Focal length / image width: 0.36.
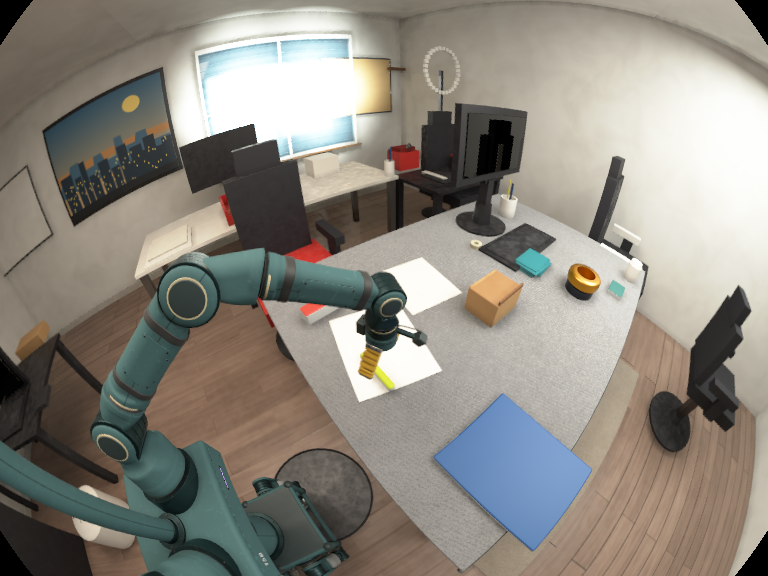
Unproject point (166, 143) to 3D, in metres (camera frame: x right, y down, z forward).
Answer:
(-2.245, -1.492, 1.911)

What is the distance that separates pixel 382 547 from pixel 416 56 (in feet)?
15.413

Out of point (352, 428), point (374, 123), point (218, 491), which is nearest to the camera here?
point (218, 491)

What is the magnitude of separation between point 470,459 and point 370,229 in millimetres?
2748

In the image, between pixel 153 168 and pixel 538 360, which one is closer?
pixel 538 360

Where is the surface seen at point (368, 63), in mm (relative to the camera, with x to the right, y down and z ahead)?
(-202, -2924, 2723)

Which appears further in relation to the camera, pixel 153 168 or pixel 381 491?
pixel 153 168

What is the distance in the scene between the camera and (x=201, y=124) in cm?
208.3

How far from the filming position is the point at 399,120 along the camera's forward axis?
355.0 centimetres

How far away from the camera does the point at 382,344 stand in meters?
0.555

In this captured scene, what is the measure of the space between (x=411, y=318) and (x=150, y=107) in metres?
3.144

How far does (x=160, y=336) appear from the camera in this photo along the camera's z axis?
303mm

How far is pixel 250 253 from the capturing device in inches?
14.21

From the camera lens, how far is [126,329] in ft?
6.270

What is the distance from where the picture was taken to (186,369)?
1.638 meters

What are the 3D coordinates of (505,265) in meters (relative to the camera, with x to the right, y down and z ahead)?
(0.596, -0.110, 1.250)

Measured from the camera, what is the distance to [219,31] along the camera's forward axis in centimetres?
155.3

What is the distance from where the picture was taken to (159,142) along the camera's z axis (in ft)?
6.078

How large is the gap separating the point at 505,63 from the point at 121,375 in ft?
11.146

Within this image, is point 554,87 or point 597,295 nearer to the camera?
point 597,295

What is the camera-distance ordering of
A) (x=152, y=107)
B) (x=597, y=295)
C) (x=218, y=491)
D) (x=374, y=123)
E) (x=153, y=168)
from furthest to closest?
1. (x=374, y=123)
2. (x=153, y=168)
3. (x=152, y=107)
4. (x=597, y=295)
5. (x=218, y=491)

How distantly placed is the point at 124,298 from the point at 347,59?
13.255ft

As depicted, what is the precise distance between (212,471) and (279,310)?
719 millimetres
